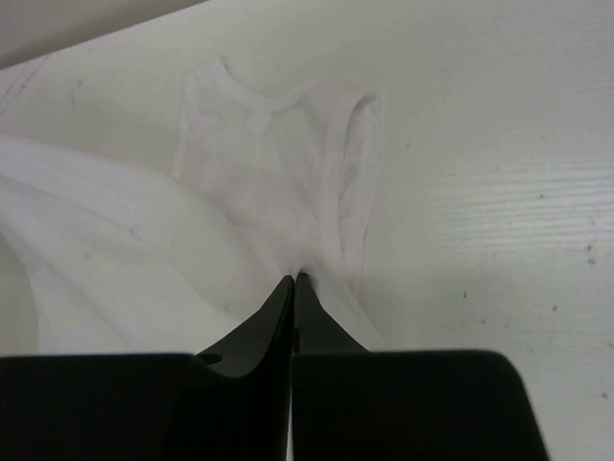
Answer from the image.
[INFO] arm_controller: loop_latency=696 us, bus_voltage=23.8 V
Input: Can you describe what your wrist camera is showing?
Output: My dark gripper is over pale, thin cloth-like material lying on a light surface with small dark specks.
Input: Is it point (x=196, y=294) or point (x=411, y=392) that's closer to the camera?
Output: point (x=411, y=392)
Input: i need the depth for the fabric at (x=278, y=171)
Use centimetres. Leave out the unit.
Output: 32.4
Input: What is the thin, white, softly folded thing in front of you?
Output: It looks like white fabric.
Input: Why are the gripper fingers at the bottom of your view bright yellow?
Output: They aren't yellow; they're black.
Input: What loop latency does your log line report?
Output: The log reports a loop latency of 696 us.
